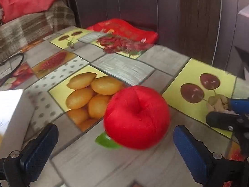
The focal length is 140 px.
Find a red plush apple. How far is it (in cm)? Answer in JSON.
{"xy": [137, 116], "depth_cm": 11.5}
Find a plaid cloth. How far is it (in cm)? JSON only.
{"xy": [26, 28], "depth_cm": 46.7}
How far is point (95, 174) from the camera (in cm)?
12.0
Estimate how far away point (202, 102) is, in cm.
16.4
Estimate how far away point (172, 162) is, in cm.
11.7
